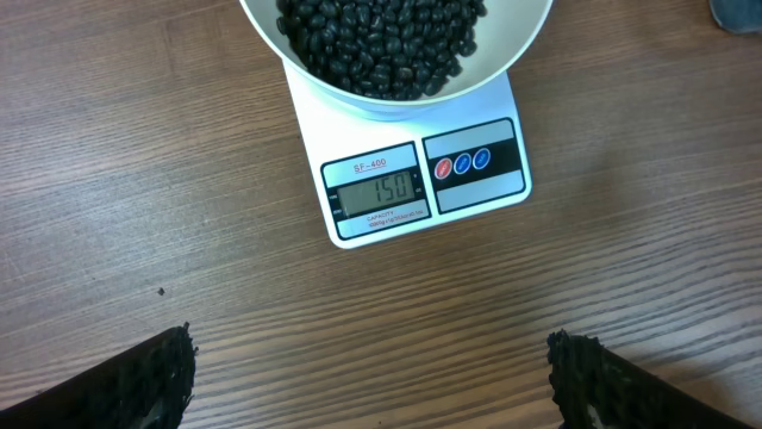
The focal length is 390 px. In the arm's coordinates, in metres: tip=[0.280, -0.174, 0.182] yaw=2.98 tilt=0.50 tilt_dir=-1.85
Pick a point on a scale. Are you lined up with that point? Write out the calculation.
Scale: at (413, 173)
Going straight down, the gripper lands at: (364, 270)
Error right in the image ≈ 0.033 m
Error up in the image ≈ 0.070 m
Image right, in the arm's axes = (cos(yaw), sin(yaw)) = (cos(2.98), sin(2.98)) = (-0.987, 0.161)
Image up, in the arm's axes = (-sin(yaw), cos(yaw)) = (-0.161, -0.987)
Move = error right × image right + error up × image up = 0.033 × (-0.987, 0.161) + 0.070 × (-0.161, -0.987) = (-0.044, -0.064) m
New position = tip + move = (0.280, -0.174) + (-0.044, -0.064) = (0.236, -0.238) m
Distance to move = √((-0.044)² + (-0.064)²) = 0.078 m
Lined up (within 0.02 m)? 0.078 ≥ 0.02, so no
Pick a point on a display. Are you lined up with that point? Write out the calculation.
Display: at (385, 191)
Going straight down, the gripper lands at: (364, 270)
Error right in the image ≈ 0.014 m
Error up in the image ≈ 0.058 m
Image right, in the arm's axes = (cos(yaw), sin(yaw)) = (cos(2.98), sin(2.98)) = (-0.987, 0.161)
Image up, in the arm's axes = (-sin(yaw), cos(yaw)) = (-0.161, -0.987)
Move = error right × image right + error up × image up = 0.014 × (-0.987, 0.161) + 0.058 × (-0.161, -0.987) = (-0.023, -0.055) m
New position = tip + move = (0.280, -0.174) + (-0.023, -0.055) = (0.257, -0.229) m
Distance to move = √((-0.023)² + (-0.055)²) = 0.060 m
Lined up (within 0.02 m)? 0.060 ≥ 0.02, so no
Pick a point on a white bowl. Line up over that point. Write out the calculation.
White bowl: at (506, 29)
Going straight down, the gripper lands at: (364, 270)
Error right in the image ≈ 0.078 m
Error up in the image ≈ 0.147 m
Image right, in the arm's axes = (cos(yaw), sin(yaw)) = (cos(2.98), sin(2.98)) = (-0.987, 0.161)
Image up, in the arm's axes = (-sin(yaw), cos(yaw)) = (-0.161, -0.987)
Move = error right × image right + error up × image up = 0.078 × (-0.987, 0.161) + 0.147 × (-0.161, -0.987) = (-0.101, -0.133) m
New position = tip + move = (0.280, -0.174) + (-0.101, -0.133) = (0.179, -0.307) m
Distance to move = √((-0.101)² + (-0.133)²) = 0.167 m
Lined up before the move (within 0.02 m)? 0.167 ≥ 0.02, so no
